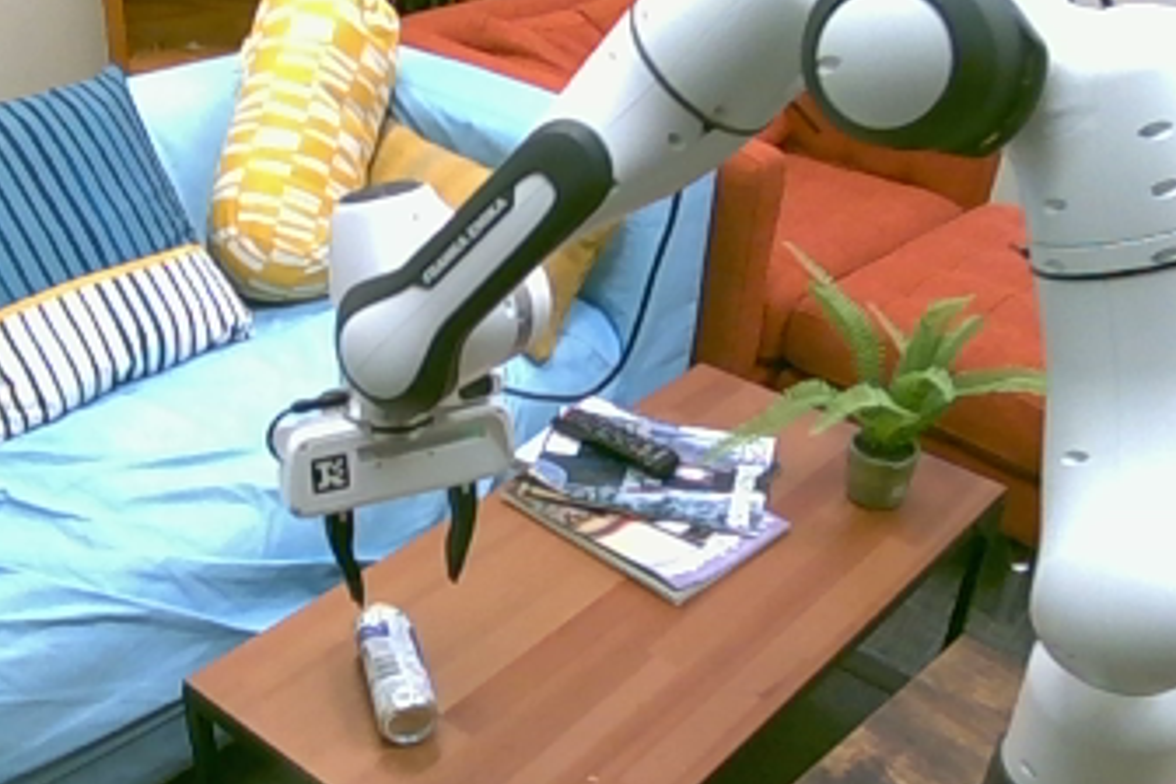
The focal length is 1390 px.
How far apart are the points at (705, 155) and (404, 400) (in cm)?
25.8
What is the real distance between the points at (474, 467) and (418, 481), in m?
0.050
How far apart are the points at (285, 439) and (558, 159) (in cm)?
36.6
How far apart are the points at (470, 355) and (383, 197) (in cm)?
15.6
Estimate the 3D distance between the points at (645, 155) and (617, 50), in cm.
6.4
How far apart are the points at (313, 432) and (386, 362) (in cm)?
17.7
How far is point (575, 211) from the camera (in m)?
0.851
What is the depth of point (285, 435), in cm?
110.7
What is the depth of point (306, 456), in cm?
110.5
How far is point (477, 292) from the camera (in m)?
0.896
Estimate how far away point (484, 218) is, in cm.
87.6
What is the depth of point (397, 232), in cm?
102.8
